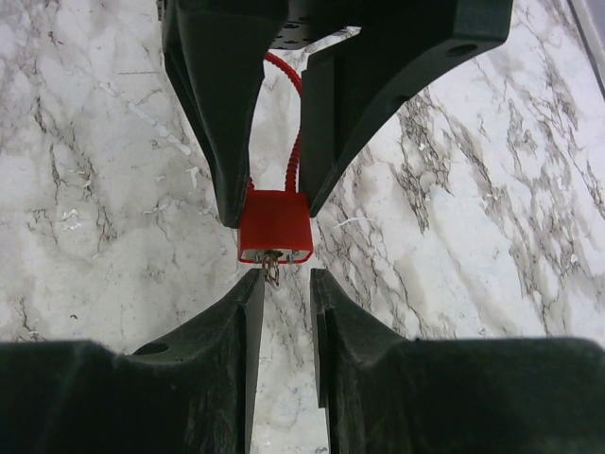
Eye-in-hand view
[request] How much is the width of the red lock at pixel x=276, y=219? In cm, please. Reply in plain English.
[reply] The width across the red lock at pixel x=276, y=219 works out to 3.2 cm.
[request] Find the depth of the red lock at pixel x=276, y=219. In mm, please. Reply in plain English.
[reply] From the lens, the red lock at pixel x=276, y=219 is about 169 mm away.
